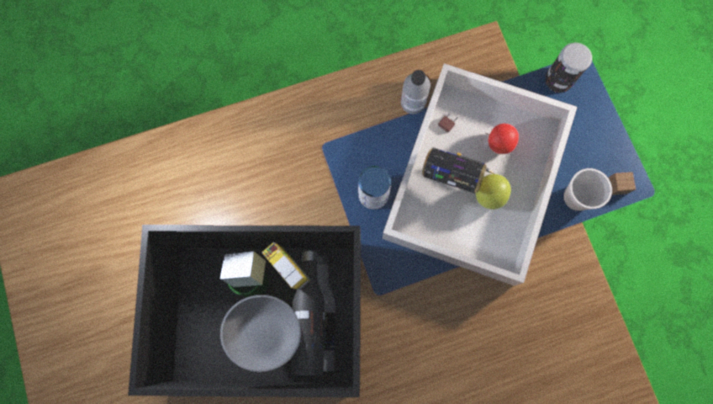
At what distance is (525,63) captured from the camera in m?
2.104

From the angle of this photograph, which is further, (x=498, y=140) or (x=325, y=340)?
(x=498, y=140)

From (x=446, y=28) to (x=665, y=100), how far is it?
78.9 centimetres

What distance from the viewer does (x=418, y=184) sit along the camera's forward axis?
1.344 metres

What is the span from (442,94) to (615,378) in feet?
2.336

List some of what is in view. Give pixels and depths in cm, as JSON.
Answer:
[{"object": "cup", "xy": [588, 190], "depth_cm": 133.5}, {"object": "bottle", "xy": [309, 321], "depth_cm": 111.9}, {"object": "bowl", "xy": [260, 333], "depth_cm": 112.1}, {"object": "box", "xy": [286, 266], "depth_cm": 108.3}]

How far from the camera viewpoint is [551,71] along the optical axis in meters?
1.348

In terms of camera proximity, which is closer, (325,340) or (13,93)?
(325,340)

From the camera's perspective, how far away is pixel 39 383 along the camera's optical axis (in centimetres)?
126.5

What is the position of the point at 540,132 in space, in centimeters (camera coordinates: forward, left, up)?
(136.7, -41.5, 15.7)

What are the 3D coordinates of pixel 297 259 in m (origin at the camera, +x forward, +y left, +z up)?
(1.310, 0.128, -0.125)

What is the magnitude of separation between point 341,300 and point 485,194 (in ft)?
1.235

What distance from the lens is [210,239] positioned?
1.201 meters

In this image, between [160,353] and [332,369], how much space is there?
0.339 m

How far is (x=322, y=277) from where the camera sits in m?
1.256

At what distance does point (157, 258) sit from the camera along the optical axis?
3.806 feet

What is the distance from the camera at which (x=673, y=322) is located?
6.249 feet

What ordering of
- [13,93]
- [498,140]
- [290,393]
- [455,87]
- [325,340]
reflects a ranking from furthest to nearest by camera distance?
[13,93] → [455,87] → [498,140] → [325,340] → [290,393]
